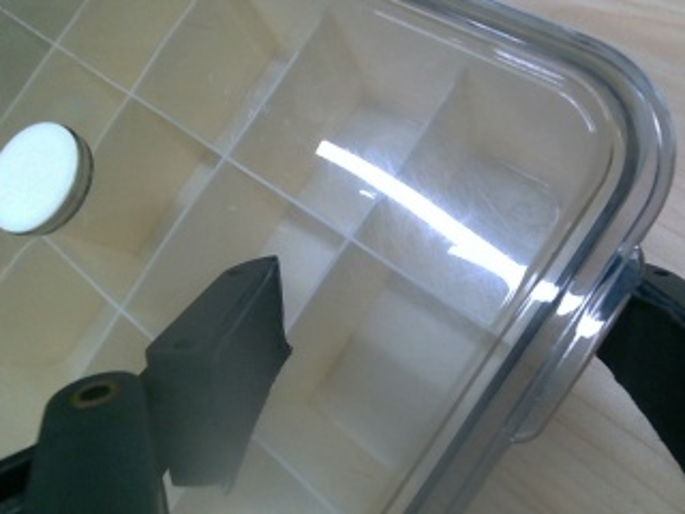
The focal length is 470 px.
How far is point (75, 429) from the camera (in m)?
0.057
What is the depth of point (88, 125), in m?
0.222
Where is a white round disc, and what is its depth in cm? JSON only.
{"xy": [37, 178], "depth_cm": 13.6}
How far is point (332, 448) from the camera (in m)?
0.161
